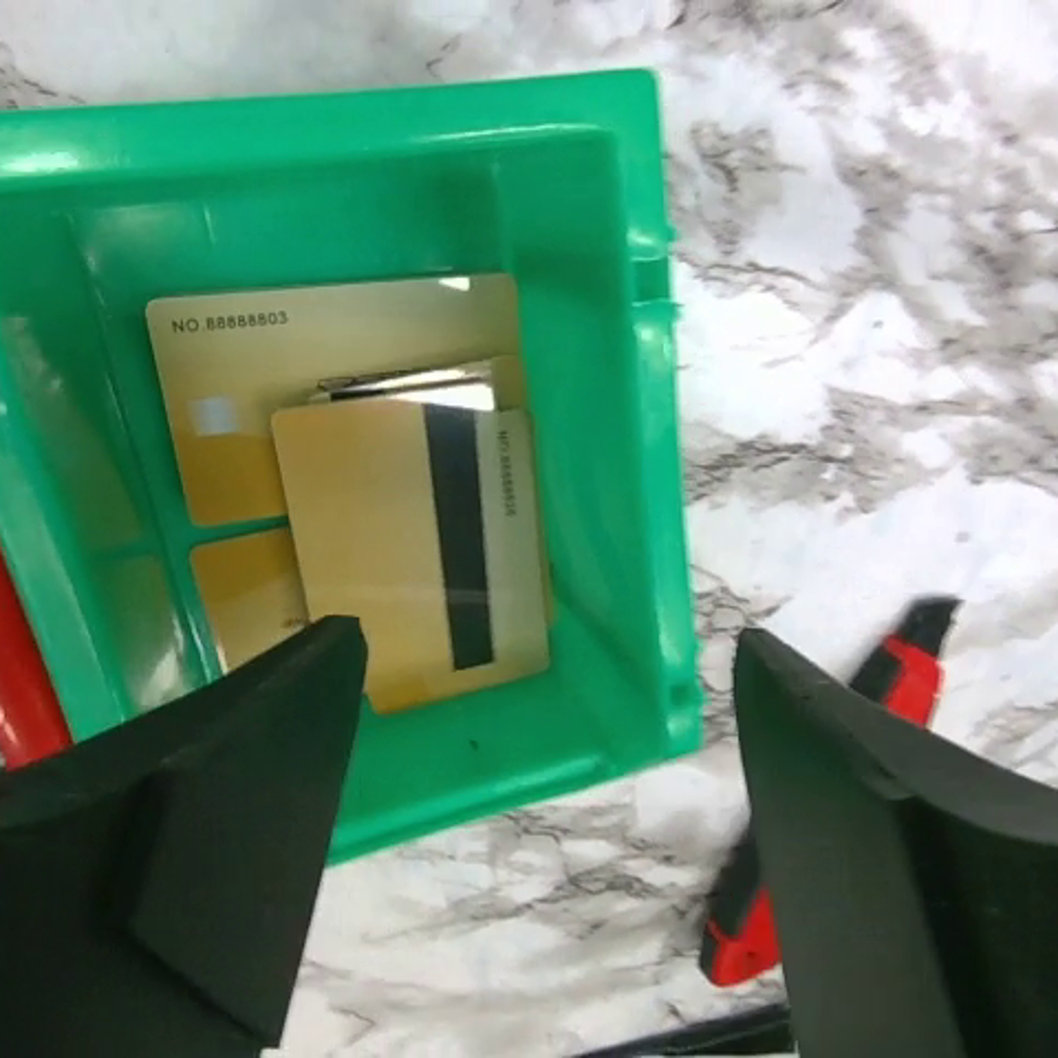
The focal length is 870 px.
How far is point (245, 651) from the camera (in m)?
0.23
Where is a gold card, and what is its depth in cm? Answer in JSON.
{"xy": [250, 583], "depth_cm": 22.4}
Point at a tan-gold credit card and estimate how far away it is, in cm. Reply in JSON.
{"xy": [411, 494], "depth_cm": 22.1}
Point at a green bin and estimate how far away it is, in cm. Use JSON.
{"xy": [34, 230], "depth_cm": 15.8}
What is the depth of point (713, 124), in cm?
23.1
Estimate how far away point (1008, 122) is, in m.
0.26
